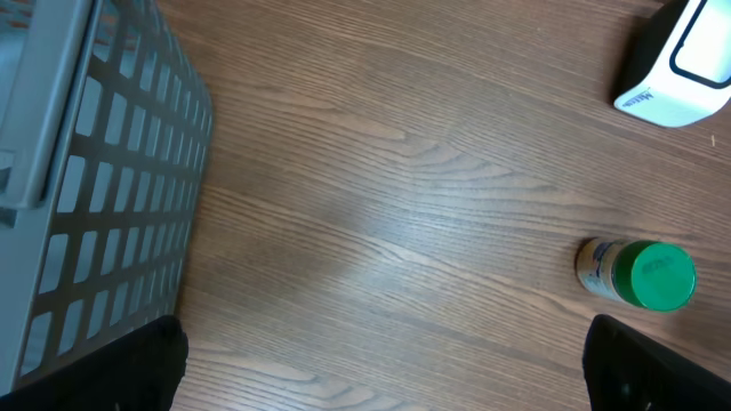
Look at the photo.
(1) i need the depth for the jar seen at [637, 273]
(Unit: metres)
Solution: Roughly 0.342 m from the viewpoint.
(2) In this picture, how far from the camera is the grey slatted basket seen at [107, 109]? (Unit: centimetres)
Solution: Its depth is about 17.3 cm.
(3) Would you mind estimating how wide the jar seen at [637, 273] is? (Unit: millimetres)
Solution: Around 63 mm, I'd say.
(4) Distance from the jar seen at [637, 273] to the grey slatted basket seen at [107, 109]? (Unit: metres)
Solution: Looks like 0.425 m.
